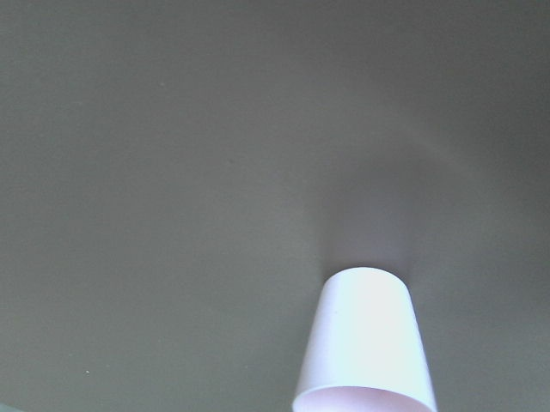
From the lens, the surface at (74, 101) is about nineteen centimetres away.
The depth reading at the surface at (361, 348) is nineteen centimetres.
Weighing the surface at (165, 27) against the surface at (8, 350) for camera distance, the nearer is the surface at (165, 27).
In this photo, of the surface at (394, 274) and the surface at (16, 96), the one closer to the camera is the surface at (16, 96).
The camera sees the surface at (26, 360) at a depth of forty-four centimetres.
